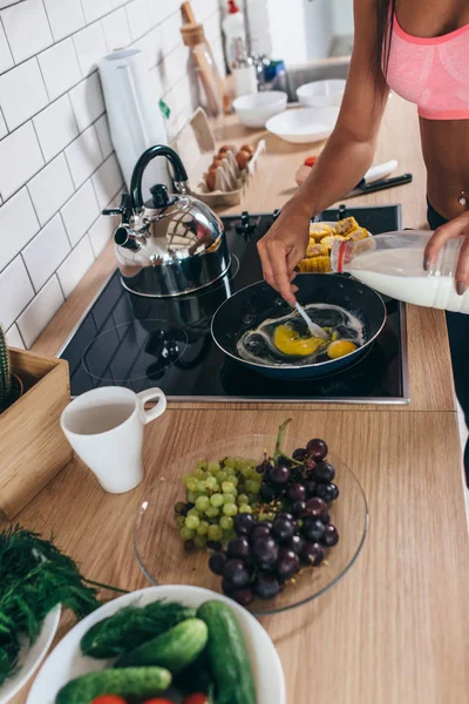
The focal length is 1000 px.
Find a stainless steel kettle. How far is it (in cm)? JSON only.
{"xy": [168, 236], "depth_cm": 152.0}
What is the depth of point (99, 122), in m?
1.757
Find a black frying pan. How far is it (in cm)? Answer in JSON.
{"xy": [277, 308], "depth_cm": 146.0}
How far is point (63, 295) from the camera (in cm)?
161.1
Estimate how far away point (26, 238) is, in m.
1.478
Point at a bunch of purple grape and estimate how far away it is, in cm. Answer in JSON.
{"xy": [286, 529], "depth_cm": 103.9}
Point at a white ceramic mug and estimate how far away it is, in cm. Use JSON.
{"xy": [111, 432], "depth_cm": 111.6}
